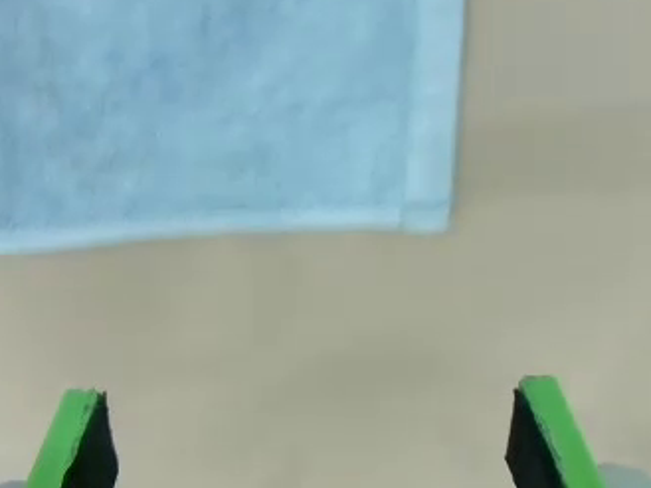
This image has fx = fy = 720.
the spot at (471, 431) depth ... 316 millimeters
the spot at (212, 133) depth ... 259 millimeters
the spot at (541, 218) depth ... 280 millimeters
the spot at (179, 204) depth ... 268 millimeters
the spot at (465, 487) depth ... 328 millimeters
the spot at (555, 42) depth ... 254 millimeters
